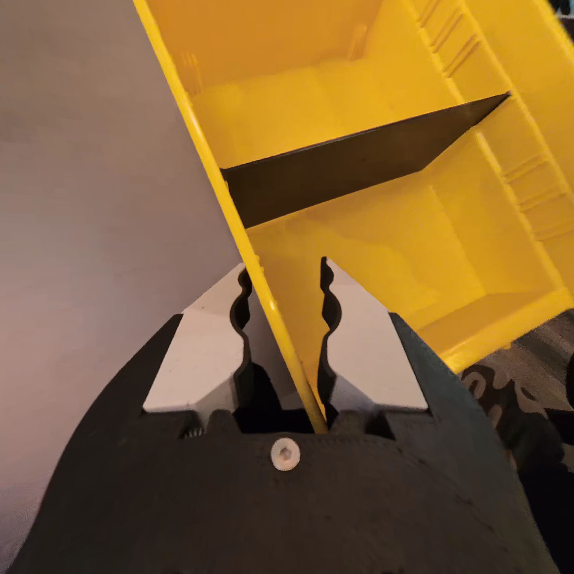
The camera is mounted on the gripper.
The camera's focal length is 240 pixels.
Q: distance between the spot at (x=386, y=111) and the black divider located at (x=341, y=174)?
1. 3.7 cm
2. 20.8 cm
3. 11.7 cm
4. 6.6 cm
3.
How far is the black divider located at (x=341, y=174) from where the picture was taken?
1. 9.3 cm
2. 16.5 cm
3. 51.9 cm
4. 29.3 cm
2.
nearer the camera? the spot at (x=49, y=416) or the spot at (x=88, y=136)
1. the spot at (x=49, y=416)
2. the spot at (x=88, y=136)
1.
Report the depth value at the yellow bin located at (x=310, y=108).
1. 5.8 cm
2. 21.2 cm
3. 11.1 cm
2.
